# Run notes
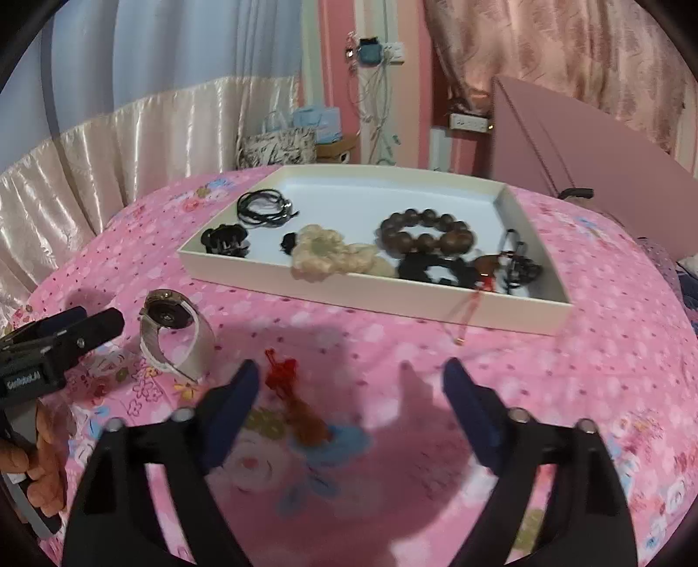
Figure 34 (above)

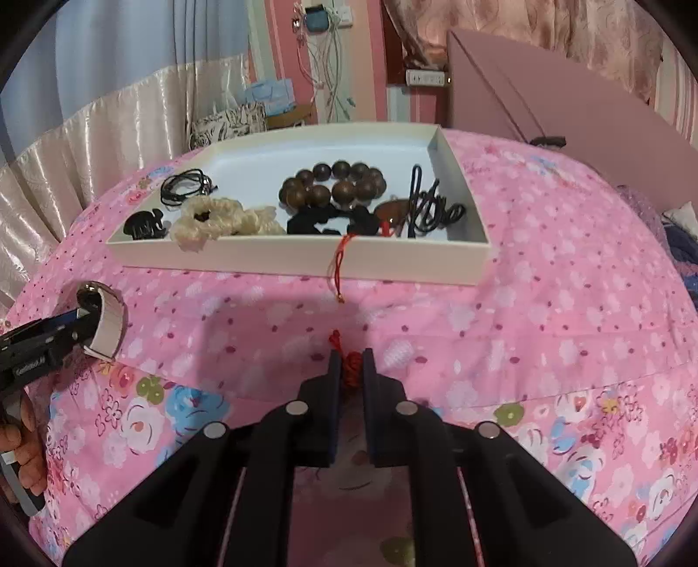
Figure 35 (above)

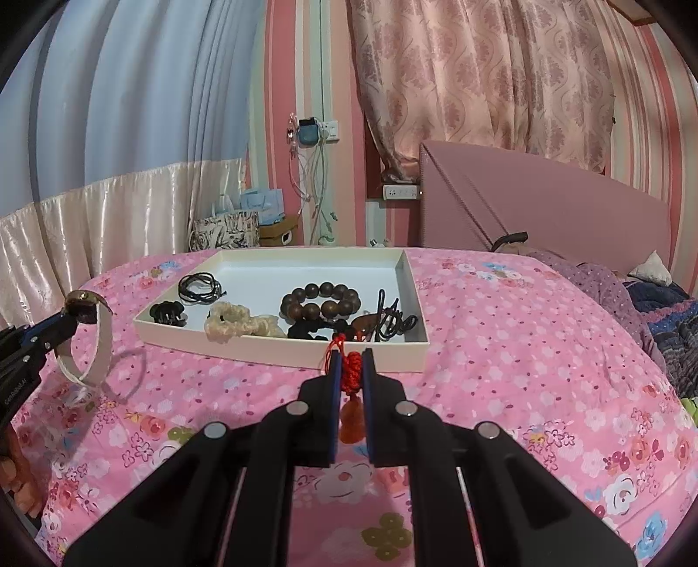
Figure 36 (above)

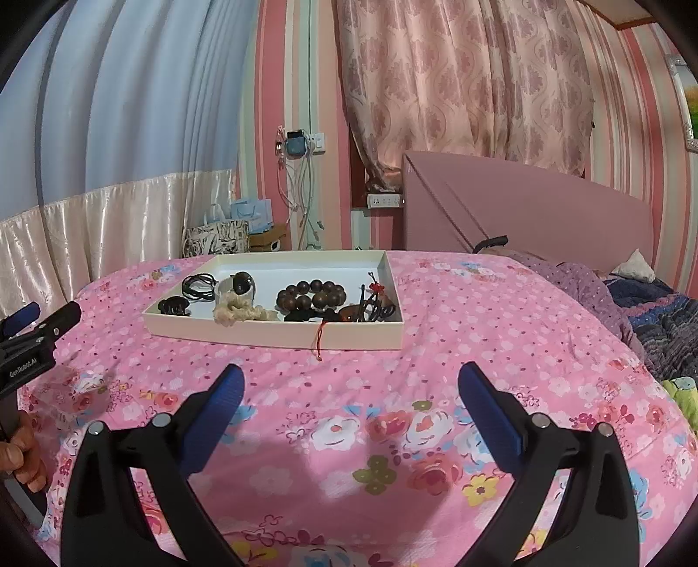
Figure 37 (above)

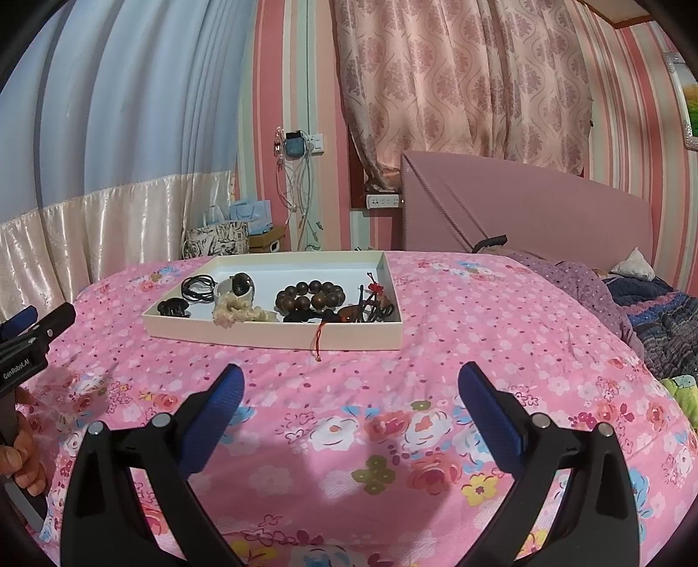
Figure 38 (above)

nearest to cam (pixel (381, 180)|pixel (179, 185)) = Pixel (179, 185).
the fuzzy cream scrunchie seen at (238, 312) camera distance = 26.5 cm.
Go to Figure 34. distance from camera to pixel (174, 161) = 51.9 cm.
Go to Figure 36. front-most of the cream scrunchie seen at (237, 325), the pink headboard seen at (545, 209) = The cream scrunchie.
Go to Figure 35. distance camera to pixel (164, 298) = 17.0 cm.
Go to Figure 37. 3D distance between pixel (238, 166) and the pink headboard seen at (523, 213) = 135.1 cm.
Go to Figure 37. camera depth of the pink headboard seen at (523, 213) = 102.3 cm.
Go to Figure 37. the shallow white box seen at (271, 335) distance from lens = 26.9 cm.
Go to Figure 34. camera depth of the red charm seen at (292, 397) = 14.0 cm.
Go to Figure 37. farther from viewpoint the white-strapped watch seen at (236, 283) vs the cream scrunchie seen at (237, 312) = The white-strapped watch.
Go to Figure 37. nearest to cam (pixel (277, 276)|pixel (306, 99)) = Pixel (277, 276).
